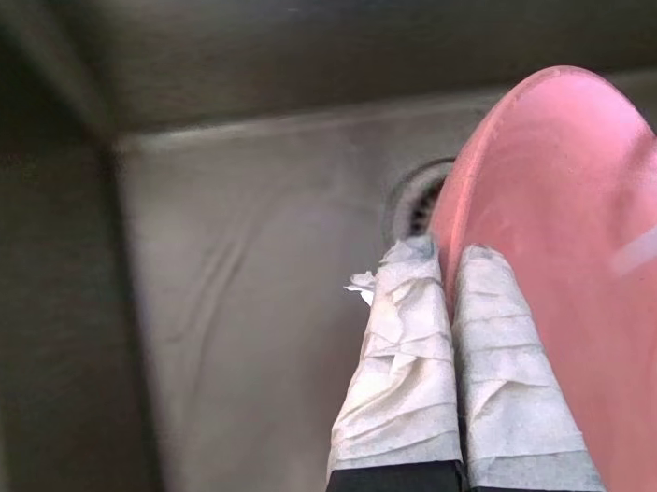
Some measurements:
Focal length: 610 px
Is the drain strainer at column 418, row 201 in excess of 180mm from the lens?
Yes
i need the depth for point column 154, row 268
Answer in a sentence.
Measured from the camera, point column 154, row 268 is 370mm away.
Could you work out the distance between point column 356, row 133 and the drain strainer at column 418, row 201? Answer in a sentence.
The 3D distance between point column 356, row 133 and the drain strainer at column 418, row 201 comes to 62mm.
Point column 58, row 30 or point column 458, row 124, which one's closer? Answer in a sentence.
Of point column 458, row 124 and point column 58, row 30, the shallower in depth is point column 58, row 30.
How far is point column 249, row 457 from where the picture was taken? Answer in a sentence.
From the lens, point column 249, row 457 is about 353mm away.
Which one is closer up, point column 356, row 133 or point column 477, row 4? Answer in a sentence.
The nearer to the camera, of point column 356, row 133 and point column 477, row 4, is point column 477, row 4.
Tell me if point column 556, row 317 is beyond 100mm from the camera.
Yes
